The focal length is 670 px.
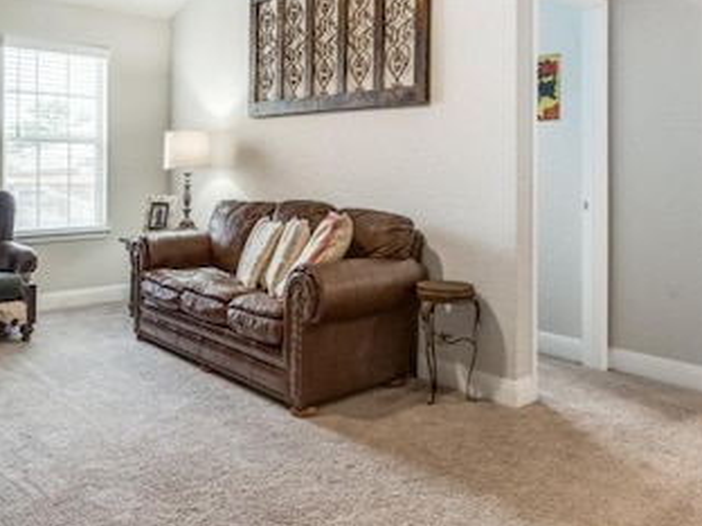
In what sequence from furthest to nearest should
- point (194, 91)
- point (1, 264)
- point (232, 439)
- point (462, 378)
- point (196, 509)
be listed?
1. point (194, 91)
2. point (1, 264)
3. point (462, 378)
4. point (232, 439)
5. point (196, 509)

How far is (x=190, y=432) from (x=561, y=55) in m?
3.27

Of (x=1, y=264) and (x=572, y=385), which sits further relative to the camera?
(x=1, y=264)

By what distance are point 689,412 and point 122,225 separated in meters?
4.82

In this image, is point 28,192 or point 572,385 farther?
point 28,192

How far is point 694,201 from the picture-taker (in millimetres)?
3830

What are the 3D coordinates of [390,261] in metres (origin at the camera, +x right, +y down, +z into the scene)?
(0.22, -0.03, 3.76)

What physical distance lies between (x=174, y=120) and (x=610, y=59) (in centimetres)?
403

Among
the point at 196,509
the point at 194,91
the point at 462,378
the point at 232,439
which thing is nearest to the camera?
the point at 196,509

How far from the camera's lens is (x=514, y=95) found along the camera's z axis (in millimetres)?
3403

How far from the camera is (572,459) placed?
297 centimetres

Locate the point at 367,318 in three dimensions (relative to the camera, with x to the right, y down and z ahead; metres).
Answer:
(0.09, 0.27, 3.62)

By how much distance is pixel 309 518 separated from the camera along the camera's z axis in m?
2.46

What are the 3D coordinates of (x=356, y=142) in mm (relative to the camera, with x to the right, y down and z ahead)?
(36, -805, 4326)

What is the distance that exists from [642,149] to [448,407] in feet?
6.38

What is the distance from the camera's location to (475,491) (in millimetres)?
2677

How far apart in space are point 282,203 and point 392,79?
1.19 metres

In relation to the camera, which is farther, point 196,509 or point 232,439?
point 232,439

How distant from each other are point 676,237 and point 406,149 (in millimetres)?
1633

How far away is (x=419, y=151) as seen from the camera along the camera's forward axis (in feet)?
12.9

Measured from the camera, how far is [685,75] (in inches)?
149

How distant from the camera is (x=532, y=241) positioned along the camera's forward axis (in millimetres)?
3595

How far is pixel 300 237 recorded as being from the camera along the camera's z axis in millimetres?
4029
